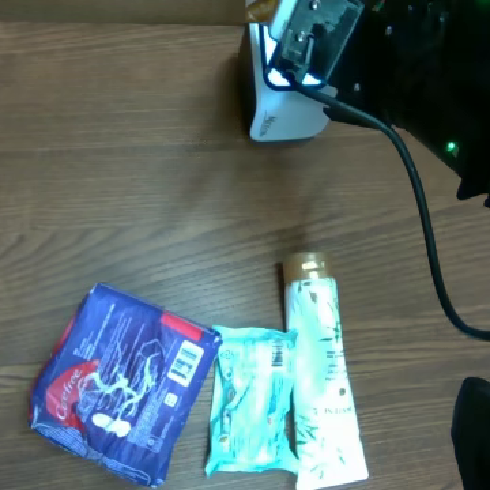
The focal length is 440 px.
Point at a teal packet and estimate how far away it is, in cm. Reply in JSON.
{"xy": [249, 448], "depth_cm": 37.7}
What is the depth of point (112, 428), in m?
0.33
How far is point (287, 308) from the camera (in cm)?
43.1
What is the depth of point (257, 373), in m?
0.40
